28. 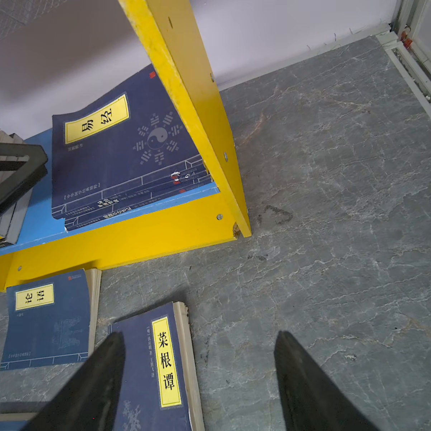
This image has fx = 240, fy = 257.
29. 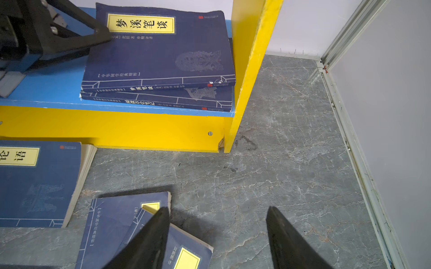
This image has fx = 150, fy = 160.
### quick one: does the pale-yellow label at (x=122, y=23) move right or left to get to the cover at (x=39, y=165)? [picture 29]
Left.

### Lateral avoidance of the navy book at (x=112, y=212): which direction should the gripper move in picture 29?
Right.

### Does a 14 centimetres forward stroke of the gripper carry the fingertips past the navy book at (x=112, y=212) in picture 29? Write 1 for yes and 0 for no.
1

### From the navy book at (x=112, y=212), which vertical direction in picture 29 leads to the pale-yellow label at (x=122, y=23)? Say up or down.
Up.

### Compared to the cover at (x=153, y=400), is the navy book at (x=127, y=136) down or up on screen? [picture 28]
Up.

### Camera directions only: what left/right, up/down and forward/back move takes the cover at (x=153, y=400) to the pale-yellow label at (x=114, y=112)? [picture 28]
3.4 centimetres left / 32.4 centimetres up / 4.4 centimetres back.

